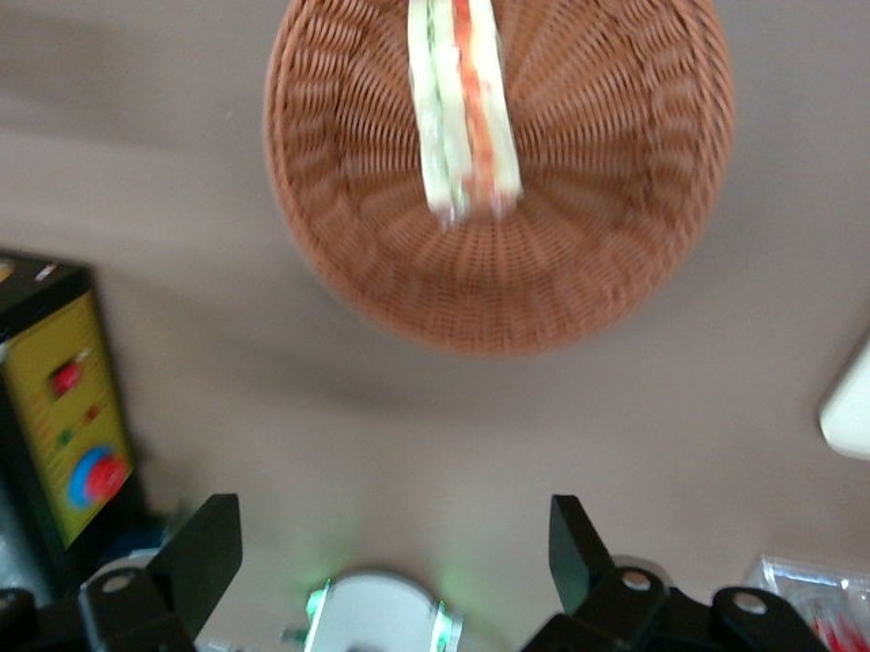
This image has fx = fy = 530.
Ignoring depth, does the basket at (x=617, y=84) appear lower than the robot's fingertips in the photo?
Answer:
no
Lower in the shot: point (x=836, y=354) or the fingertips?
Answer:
the fingertips
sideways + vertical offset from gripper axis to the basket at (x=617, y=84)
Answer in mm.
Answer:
131 millimeters to the right, then 183 millimeters up
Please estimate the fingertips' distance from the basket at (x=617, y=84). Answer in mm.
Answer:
approximately 311 millimeters
